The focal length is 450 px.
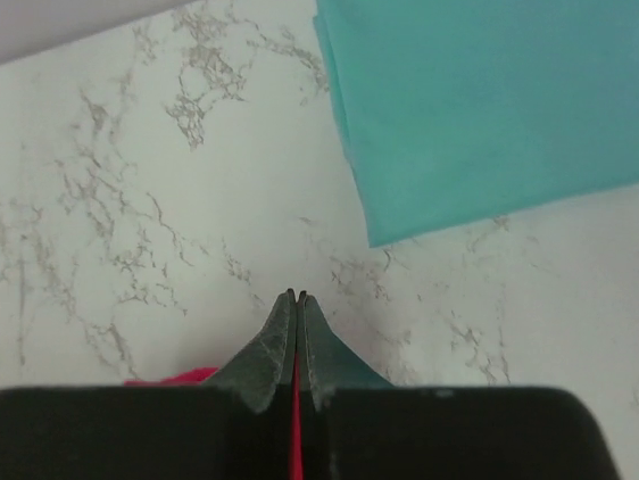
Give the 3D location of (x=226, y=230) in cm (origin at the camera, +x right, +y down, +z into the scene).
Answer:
(-6.5, -0.7, 30.8)

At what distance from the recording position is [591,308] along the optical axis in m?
0.257

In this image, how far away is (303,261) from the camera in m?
0.293

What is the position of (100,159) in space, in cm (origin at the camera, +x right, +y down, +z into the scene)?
(-17.2, -6.3, 34.3)

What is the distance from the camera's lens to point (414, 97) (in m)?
0.284

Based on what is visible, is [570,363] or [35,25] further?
[35,25]

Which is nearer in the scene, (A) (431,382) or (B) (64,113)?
(A) (431,382)

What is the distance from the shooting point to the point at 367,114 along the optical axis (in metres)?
0.285

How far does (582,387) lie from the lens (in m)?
0.246

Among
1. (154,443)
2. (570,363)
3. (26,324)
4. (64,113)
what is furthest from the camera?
(64,113)

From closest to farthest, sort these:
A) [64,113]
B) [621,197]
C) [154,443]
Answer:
[154,443]
[621,197]
[64,113]

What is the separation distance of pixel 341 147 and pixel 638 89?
7.08 inches

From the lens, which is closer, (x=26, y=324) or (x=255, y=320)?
(x=255, y=320)

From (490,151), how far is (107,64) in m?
0.313

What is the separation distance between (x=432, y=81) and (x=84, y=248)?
0.891ft

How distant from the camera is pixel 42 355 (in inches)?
11.99

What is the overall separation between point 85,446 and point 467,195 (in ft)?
0.865

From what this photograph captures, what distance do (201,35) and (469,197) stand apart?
0.250 metres

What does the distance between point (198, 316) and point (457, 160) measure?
0.633 feet

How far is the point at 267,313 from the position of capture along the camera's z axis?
287 millimetres

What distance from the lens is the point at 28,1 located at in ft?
1.133

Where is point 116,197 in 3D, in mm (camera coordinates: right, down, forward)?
(-154, -32, 331)

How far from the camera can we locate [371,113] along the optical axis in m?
0.285
